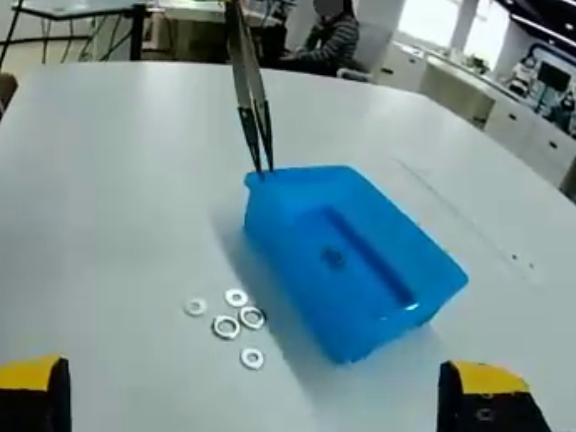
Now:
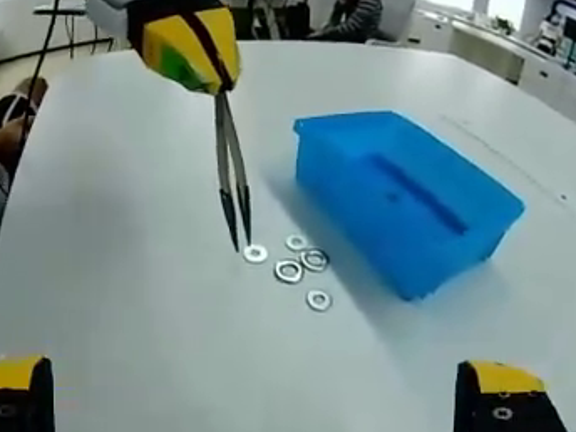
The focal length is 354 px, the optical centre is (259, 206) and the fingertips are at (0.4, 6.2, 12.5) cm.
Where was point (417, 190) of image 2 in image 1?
[364, 248]
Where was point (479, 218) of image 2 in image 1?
[422, 285]
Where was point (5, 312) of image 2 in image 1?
out of view
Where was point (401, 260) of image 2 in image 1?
[336, 323]
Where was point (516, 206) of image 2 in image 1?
[460, 278]
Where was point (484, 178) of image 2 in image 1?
[431, 246]
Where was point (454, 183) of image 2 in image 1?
[401, 246]
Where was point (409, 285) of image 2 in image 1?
[342, 349]
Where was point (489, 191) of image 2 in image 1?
[435, 260]
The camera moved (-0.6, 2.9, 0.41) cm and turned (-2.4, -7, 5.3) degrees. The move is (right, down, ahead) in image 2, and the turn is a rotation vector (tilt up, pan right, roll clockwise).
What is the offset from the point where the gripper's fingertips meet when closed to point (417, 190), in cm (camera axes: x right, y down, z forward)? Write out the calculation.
Match in image 1: (364, 248)
Lens distortion: too large to triangulate
Depth by eye ≈ 30.1 cm
Right of the camera ≈ 14.5 cm
Down from the camera ≈ -1.5 cm
From the fingertips = (right, down, depth) - fingertips = (14.5, -1.5, 30.1) - (0.4, 6.2, 12.5) = (14.1, -7.7, 17.6) cm
Would the fingertips close on that exact spot? no
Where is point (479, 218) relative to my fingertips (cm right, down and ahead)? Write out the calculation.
Match in image 1: (422, 285)
Lens distortion: too large to triangulate
Depth by eye ≈ 25.0 cm
Right of the camera ≈ 18.1 cm
Down from the camera ≈ 1.0 cm
From the fingertips = (right, down, depth) - fingertips = (18.1, 1.0, 25.0) - (0.4, 6.2, 12.5) = (17.7, -5.2, 12.5) cm
Would the fingertips close on that exact spot? no
